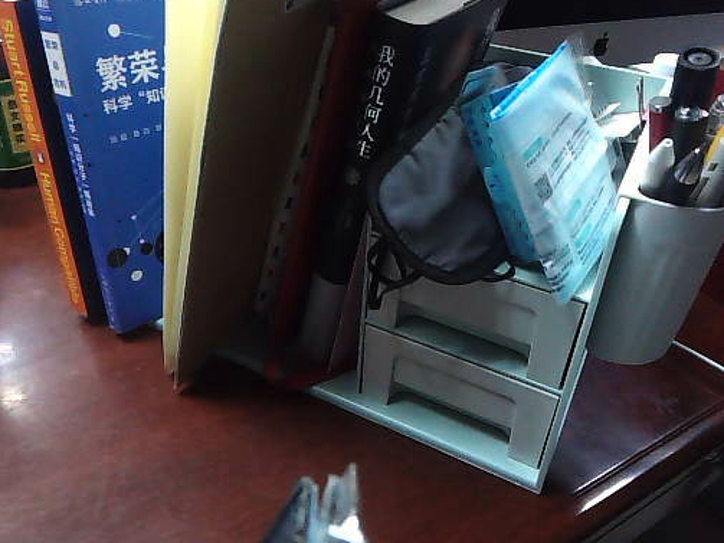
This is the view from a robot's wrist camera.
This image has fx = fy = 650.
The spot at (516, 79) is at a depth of 39.6 centimeters.
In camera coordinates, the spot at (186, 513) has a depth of 35.9 centimeters.
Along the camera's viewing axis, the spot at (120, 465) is 38.2 centimeters out.
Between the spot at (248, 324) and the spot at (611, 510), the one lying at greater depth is the spot at (248, 324).
